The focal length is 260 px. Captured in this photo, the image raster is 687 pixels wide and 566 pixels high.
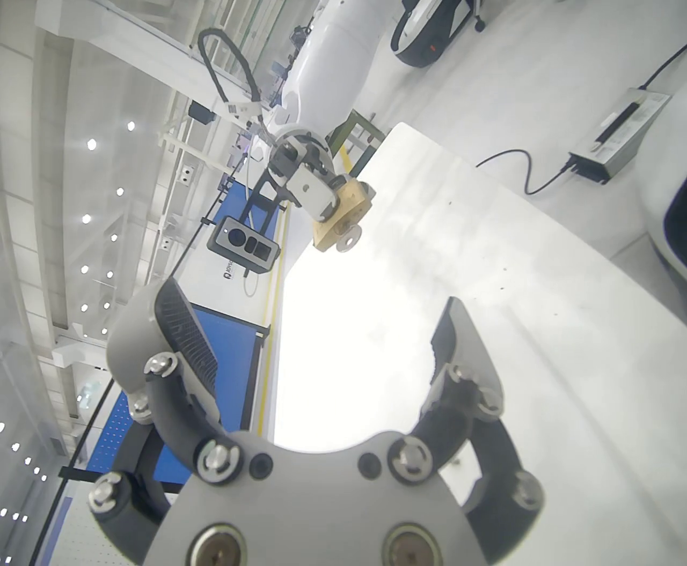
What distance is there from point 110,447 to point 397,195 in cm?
216.5

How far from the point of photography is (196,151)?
185.00 inches

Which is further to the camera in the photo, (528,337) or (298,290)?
(298,290)

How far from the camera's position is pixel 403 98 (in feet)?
7.483

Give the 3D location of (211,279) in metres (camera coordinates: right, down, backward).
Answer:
(-1.260, -0.070, -2.825)

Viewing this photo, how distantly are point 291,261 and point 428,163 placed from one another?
9.028 feet

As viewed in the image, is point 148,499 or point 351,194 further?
point 351,194

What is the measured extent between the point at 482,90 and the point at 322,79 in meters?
1.670

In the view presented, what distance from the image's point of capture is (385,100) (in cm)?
266.3

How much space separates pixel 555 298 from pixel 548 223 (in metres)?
0.079

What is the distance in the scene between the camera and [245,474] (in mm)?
55

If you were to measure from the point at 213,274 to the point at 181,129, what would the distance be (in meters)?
3.783

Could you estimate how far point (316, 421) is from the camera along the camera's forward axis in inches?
16.80

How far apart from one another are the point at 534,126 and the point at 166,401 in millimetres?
1499

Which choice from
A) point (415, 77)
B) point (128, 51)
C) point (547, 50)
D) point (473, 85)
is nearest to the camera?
point (547, 50)

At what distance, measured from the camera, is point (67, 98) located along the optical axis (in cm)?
307.9

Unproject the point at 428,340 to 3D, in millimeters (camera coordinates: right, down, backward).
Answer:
(124, 66, -305)

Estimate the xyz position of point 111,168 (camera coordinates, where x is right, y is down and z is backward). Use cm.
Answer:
(-367.7, -203.3, -419.3)

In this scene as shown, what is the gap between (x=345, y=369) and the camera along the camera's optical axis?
0.420 m

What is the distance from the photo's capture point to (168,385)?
2.90 inches

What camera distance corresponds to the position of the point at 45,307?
3.983m

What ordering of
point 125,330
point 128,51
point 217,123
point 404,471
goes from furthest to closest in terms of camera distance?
point 217,123
point 128,51
point 125,330
point 404,471

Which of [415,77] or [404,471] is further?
[415,77]
